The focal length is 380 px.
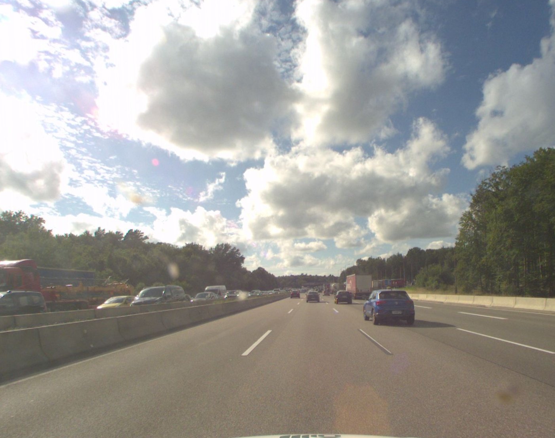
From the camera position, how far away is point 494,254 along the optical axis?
7280 centimetres

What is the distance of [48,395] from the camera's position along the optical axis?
569cm

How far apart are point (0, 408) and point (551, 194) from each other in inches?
2947

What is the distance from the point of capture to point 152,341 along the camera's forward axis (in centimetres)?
1186

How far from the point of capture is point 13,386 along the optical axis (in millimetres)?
6325

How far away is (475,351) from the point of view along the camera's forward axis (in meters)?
8.40

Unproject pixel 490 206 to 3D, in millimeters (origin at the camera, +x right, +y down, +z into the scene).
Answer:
(42548, -2393, 75111)

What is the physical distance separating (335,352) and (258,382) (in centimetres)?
333

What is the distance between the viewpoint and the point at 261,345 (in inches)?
412

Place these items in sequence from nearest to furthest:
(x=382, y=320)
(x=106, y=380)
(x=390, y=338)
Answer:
(x=106, y=380)
(x=390, y=338)
(x=382, y=320)

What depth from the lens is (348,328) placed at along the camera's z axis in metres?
14.6

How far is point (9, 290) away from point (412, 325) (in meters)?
20.8

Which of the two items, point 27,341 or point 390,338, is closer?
point 27,341

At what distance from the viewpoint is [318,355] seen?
28.4 feet

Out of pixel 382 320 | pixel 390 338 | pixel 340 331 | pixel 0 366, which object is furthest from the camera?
pixel 382 320

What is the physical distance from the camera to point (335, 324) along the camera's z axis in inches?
654

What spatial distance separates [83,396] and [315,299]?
43.4 metres

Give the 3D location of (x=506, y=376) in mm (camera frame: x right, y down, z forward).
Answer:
(3897, 2615, 5889)

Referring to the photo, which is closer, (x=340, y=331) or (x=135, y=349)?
(x=135, y=349)

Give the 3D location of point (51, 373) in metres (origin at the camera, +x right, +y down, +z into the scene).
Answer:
(-4.41, 3.00, 7.41)

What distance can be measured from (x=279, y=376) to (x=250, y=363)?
5.08 feet

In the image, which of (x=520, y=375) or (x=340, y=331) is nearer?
(x=520, y=375)

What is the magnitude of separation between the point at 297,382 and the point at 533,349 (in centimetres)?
633
